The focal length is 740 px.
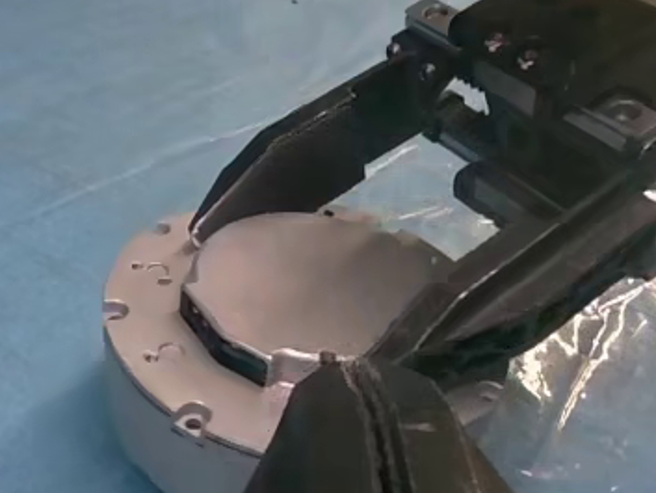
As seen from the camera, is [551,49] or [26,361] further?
[26,361]

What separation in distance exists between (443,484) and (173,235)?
122mm

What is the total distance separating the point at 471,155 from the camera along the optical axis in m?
0.191

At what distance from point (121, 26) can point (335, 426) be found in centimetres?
38.9

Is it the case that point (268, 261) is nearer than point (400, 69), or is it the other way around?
point (268, 261)

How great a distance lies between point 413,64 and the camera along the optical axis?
0.186m

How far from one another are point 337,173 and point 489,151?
38 millimetres

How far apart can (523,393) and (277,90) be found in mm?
218

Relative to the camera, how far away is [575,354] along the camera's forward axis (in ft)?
0.789

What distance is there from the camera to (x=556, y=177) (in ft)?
0.565

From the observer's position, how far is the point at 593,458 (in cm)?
20.5

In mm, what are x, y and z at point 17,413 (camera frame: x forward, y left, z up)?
(170, 76, -41)

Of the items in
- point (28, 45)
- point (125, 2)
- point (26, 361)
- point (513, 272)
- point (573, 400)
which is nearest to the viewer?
point (513, 272)

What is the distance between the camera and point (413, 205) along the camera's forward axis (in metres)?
0.300

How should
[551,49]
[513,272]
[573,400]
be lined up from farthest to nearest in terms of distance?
[573,400] > [551,49] > [513,272]

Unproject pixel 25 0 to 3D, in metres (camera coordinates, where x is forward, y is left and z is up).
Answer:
(0.427, 0.177, 0.144)

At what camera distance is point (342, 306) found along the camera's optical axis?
0.156m

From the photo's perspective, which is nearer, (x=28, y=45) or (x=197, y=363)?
(x=197, y=363)

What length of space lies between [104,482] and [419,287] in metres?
0.084

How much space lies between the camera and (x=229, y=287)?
156mm

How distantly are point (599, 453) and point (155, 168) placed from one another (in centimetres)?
18.6

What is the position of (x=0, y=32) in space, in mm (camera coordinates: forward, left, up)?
(381, 172, 113)

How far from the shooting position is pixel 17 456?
0.159 meters
